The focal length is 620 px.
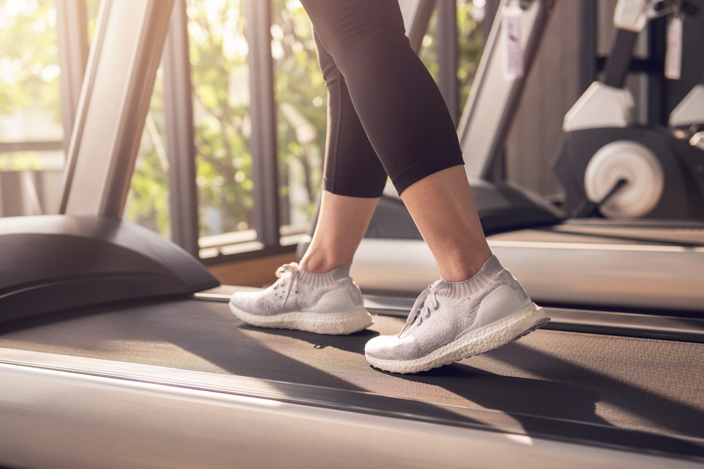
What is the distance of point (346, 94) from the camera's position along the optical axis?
3.46ft

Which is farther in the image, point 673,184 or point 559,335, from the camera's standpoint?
point 673,184

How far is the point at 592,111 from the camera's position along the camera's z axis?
10.7 ft

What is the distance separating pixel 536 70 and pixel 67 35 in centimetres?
430

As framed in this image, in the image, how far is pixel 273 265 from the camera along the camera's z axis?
3121 mm

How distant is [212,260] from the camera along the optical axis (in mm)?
2779

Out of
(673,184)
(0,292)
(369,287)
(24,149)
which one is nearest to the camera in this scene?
(0,292)

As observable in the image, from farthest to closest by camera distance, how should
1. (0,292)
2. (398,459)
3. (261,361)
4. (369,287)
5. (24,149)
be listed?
(24,149)
(369,287)
(0,292)
(261,361)
(398,459)

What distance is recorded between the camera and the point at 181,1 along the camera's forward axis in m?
2.58

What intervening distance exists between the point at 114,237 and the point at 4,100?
1.03 meters

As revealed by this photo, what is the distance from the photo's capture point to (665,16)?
3760mm

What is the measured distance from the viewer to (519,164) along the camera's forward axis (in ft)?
18.3

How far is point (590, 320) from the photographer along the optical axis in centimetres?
120

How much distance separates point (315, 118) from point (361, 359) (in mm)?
2656

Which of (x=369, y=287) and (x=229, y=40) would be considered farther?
(x=229, y=40)

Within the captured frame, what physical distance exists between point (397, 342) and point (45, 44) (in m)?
2.04

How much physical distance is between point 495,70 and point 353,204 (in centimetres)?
188

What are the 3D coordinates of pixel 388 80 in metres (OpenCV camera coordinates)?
(0.05, -0.20, 0.79)

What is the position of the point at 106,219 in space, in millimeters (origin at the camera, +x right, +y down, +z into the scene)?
(-649, -41, 1632)

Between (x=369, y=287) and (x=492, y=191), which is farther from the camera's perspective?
(x=492, y=191)

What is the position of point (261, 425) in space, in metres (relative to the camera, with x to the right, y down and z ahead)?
(-0.11, 0.23, 0.75)

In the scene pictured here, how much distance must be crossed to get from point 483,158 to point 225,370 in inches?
78.8

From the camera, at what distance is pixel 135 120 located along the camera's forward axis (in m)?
1.65
